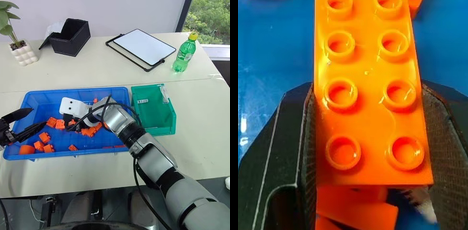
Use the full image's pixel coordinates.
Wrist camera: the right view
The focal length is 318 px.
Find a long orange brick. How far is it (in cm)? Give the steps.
Pixel: (371, 90)
Opposite edges: (313, 91), (421, 85)
Span in the image = sqrt((421 - 313)^2 + (91 - 85)^2) = 108 px
Real span: about 3.2 cm
Depth = focal length * real span / span in the image = 318 * 3.2 / 108 = 9.4 cm
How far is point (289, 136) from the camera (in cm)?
7.2
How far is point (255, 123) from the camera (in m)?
0.123
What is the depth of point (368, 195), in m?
0.096
